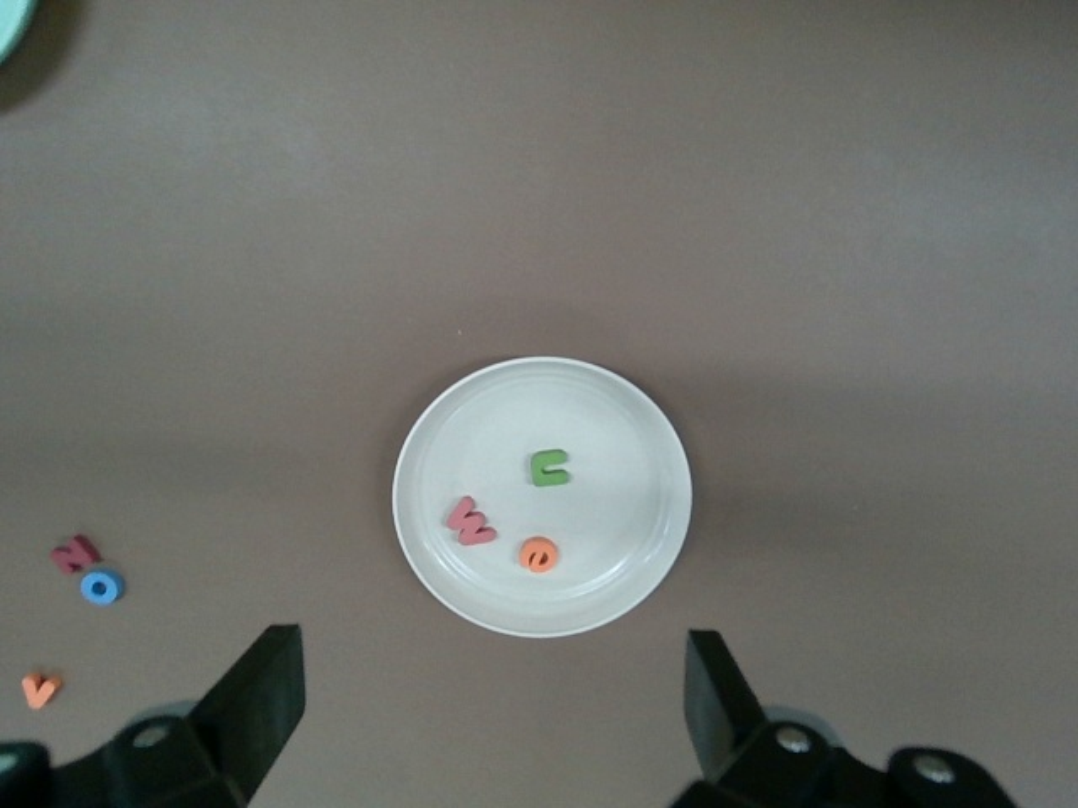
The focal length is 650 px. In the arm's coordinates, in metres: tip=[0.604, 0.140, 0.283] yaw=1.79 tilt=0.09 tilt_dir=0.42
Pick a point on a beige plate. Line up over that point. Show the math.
Beige plate: at (632, 438)
Going straight down, the gripper lands at: (515, 412)
Gap right in the image ≈ 0.078 m
Gap up in the image ≈ -0.018 m
Image right, in the arm's axes = (cos(yaw), sin(yaw)) = (cos(1.79), sin(1.79)) = (-0.217, 0.976)
Image up, in the arm's axes = (-sin(yaw), cos(yaw)) = (-0.976, -0.217)
Move = gap right · image right + gap up · image up = 0.078 · (-0.217, 0.976) + (-0.018) · (-0.976, -0.217) = (0.001, 0.080) m
Goal = tip + move = (0.604, 0.140) + (0.001, 0.080) = (0.605, 0.220) m
Distance to move = √(0.001² + 0.080²) = 0.080 m
Lined up to begin with (within 0.02 m)? 0.080 ≥ 0.02, so no
